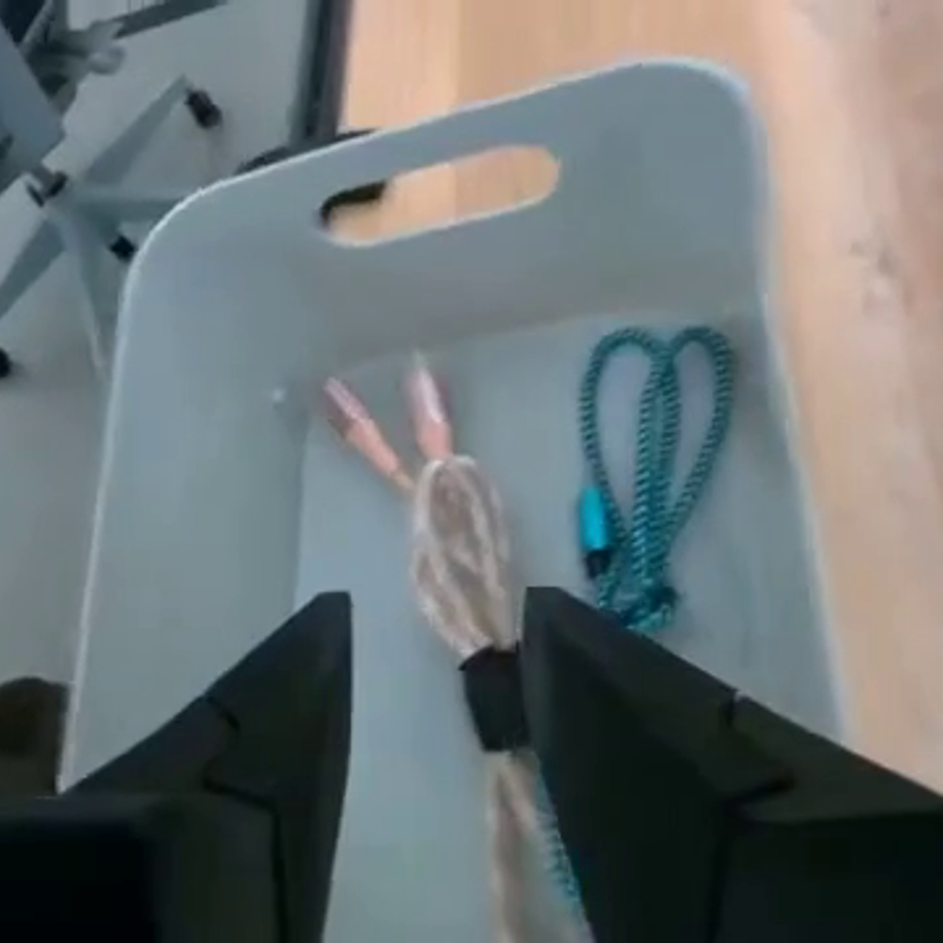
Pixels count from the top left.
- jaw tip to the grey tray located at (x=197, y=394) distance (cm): 11.8
